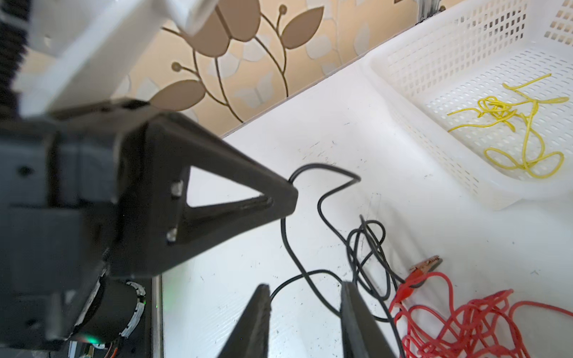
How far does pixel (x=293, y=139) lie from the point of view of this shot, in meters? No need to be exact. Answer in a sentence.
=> Pixel (x=293, y=139) is at a depth of 0.44 m.
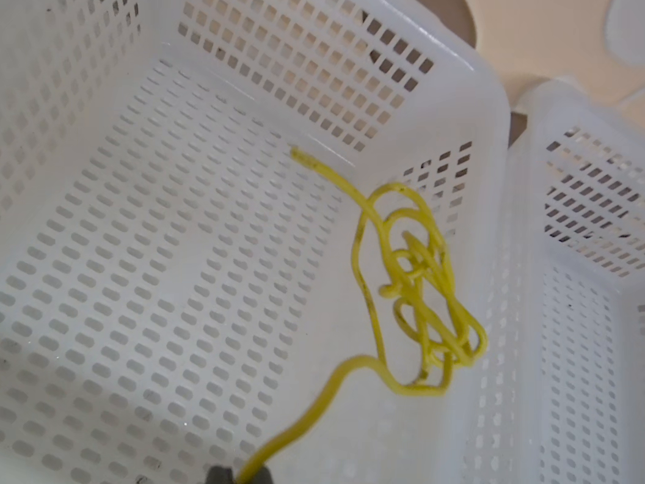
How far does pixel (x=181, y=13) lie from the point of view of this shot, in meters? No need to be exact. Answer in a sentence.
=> Pixel (x=181, y=13) is at a depth of 0.28 m.
